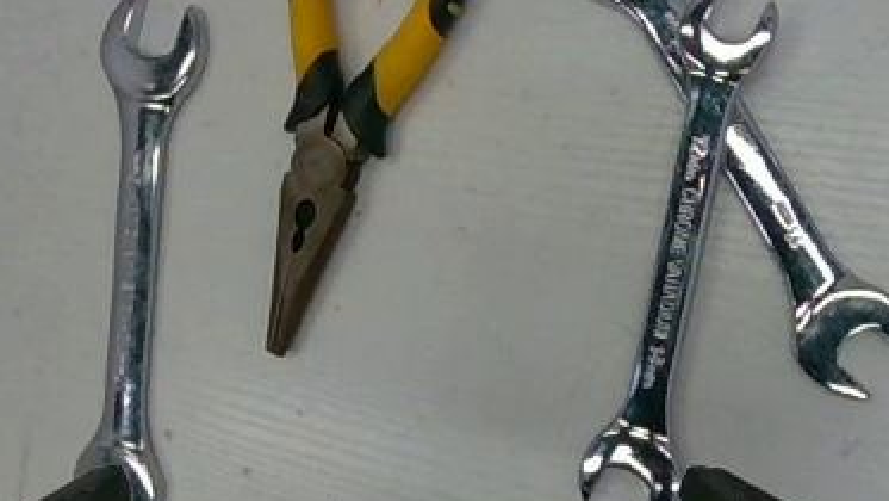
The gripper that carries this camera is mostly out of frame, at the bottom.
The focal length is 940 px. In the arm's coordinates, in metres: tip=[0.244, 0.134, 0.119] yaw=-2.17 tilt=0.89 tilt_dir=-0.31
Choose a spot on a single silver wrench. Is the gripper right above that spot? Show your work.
Single silver wrench: at (139, 246)
Going straight down, the gripper lands at: (559, 423)
Error right in the picture ~ -0.141 m
Error up in the picture ~ 0.057 m
Picture right, in the arm's axes = (cos(yaw), sin(yaw)) = (cos(-2.17), sin(-2.17)) = (-0.564, -0.826)
Picture up, in the arm's axes = (-sin(yaw), cos(yaw)) = (0.826, -0.564)
Move = error right * picture right + error up * picture up = -0.141 * (-0.564, -0.826) + 0.057 * (0.826, -0.564) = (0.127, 0.084) m
New position = tip + move = (0.244, 0.134) + (0.127, 0.084) = (0.371, 0.218) m
Length of the move = sqrt(0.127**2 + 0.084**2) = 0.152 m
Lined up (within 0.02 m)? 0.152 >= 0.02, so no
